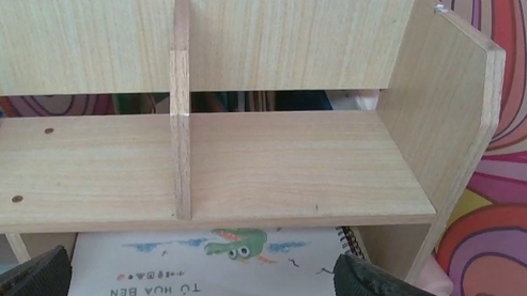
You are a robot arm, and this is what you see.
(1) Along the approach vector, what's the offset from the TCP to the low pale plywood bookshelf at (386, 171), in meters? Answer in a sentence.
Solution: In the pointing direction, the distance still to close between the jaws and the low pale plywood bookshelf at (386, 171) is 0.163 meters.
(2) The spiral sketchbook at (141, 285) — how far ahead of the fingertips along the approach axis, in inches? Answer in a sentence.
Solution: The spiral sketchbook at (141, 285) lies ahead of the gripper tips, along the gripper axis, by 4.8 inches.
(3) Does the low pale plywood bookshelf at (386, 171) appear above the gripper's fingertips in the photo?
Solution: Yes.
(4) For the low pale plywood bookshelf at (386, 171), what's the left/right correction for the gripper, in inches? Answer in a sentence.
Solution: The arm's lateral step to align the jaws with the low pale plywood bookshelf at (386, 171) is 5.8 inches right.
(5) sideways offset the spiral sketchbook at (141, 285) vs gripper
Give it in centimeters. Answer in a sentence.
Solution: The left/right gap between the gripper fingers and the spiral sketchbook at (141, 285) measures 6.1 centimeters left.
